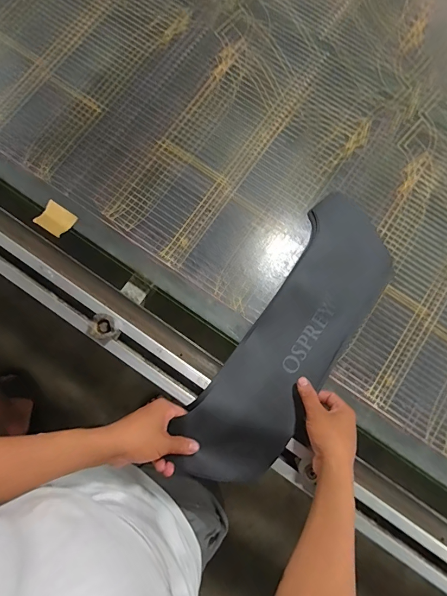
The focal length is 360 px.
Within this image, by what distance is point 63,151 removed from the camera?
62.7cm

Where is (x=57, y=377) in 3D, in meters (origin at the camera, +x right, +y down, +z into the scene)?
(-0.571, 0.273, 1.236)

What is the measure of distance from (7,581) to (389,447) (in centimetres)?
50.6

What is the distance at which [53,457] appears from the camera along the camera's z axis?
1.302ft

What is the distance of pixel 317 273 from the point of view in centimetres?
58.8

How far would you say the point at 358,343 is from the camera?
57.9 centimetres

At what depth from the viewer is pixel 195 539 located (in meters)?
0.564

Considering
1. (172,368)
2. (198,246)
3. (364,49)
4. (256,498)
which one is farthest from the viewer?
(256,498)

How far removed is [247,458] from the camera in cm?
50.9

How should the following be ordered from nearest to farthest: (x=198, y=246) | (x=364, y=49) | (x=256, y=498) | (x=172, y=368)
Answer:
(x=172, y=368), (x=198, y=246), (x=364, y=49), (x=256, y=498)

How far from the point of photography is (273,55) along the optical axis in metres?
0.678

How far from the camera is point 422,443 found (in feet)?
1.820

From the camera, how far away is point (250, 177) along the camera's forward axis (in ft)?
2.059

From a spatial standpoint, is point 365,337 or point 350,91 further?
point 350,91

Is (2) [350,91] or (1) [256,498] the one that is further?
(1) [256,498]

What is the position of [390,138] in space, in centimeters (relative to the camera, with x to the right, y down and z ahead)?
(30.0, -28.6, 64.5)

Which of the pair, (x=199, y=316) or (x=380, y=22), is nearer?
(x=199, y=316)

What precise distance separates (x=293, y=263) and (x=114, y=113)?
0.414 meters

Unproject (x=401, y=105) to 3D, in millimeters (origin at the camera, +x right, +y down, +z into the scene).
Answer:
(324, -352, 657)

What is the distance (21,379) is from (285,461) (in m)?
1.082

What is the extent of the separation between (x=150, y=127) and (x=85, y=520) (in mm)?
596

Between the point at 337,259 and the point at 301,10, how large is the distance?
503 mm

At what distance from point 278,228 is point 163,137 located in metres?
0.261
